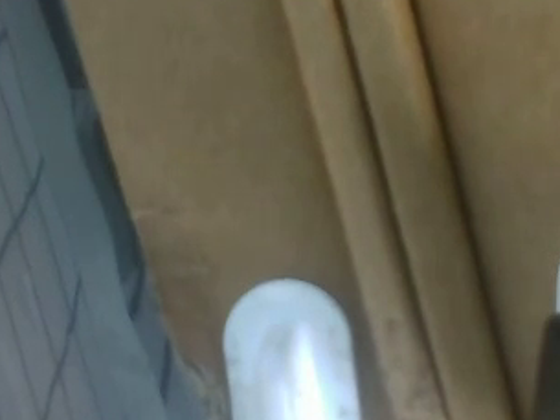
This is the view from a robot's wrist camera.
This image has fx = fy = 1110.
Q1. How far does pixel column 425, row 158 lie from the point of view of this shot (centimeters)?
A1. Roughly 12.8 cm from the viewpoint.

Q2. What's the z-distance of pixel column 447, row 153 from the camera (centimeters)?
A2. 12.9 cm from the camera.

Q3. For this image, determine the depth of pixel column 542, row 88. Report lengths in centimeters.
A3. Pixel column 542, row 88 sits about 12.4 cm away.

Q4. I need to know: is pixel column 392, row 110 over 7 cm from the camera?
A4. yes

Q5. Along the viewing direction, how far away is pixel column 537, row 154 (centimeters)?
A5. 12.7 cm from the camera.

